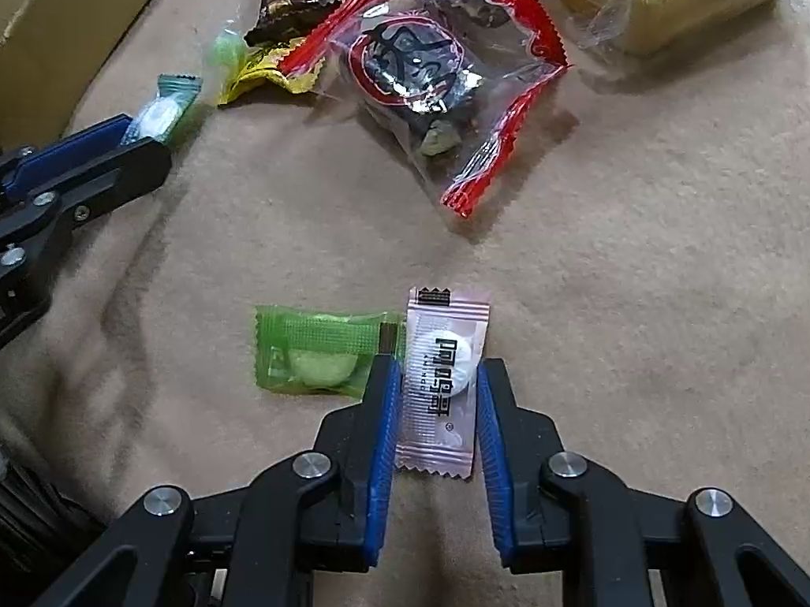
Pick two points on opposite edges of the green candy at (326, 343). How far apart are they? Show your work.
Real size ~ 2.3 cm
Opposite edges: (324, 393), (328, 314)
Size in the image = sqrt((328 - 324)**2 + (393 - 314)**2) = 79 px
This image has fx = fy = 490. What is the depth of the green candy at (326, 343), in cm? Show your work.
Distance from the camera = focal length * real size / size in the image = 490 * 2.3 / 79 = 14.3 cm
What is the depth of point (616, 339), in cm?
12.3
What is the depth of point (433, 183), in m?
0.144
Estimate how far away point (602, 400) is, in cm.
11.9
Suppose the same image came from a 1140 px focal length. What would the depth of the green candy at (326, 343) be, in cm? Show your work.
Distance from the camera = focal length * real size / size in the image = 1140 * 2.3 / 79 = 33.2 cm
